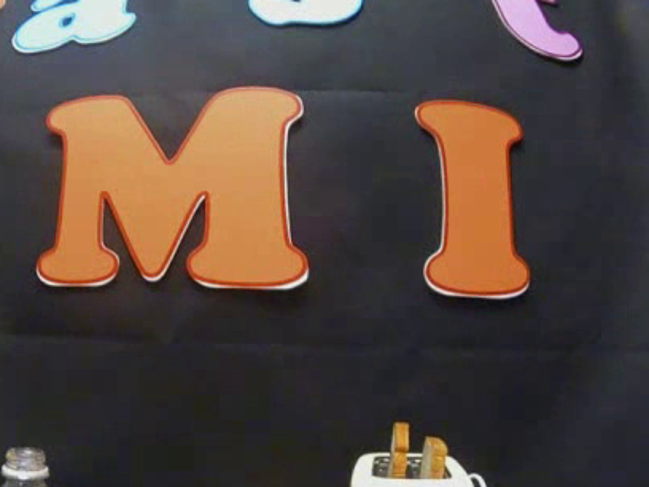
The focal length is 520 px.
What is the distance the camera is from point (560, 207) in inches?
25.99

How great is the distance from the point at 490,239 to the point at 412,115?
0.209 meters

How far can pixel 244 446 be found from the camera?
0.555m

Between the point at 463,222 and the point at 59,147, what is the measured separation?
1.795ft

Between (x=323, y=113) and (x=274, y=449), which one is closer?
(x=274, y=449)

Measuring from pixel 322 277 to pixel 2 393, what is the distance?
0.445 meters

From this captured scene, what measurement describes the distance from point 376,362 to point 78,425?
37.9cm

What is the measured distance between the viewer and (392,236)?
62.9 centimetres

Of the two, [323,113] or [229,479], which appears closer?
[229,479]

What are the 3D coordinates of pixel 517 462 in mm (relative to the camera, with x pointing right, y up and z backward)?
(275, -291, -578)

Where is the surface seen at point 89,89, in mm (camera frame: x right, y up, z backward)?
(-318, 272, -664)

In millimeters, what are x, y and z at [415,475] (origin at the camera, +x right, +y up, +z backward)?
(110, -257, -473)

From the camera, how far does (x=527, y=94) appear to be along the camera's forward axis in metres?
0.713

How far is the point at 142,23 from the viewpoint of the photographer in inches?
28.12

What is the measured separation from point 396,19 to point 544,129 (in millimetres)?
283

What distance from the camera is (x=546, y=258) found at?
63.9cm

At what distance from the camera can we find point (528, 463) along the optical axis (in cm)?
57.8

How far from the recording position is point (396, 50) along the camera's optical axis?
0.717 metres

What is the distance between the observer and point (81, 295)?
0.572 metres

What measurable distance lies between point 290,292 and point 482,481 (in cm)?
36.8
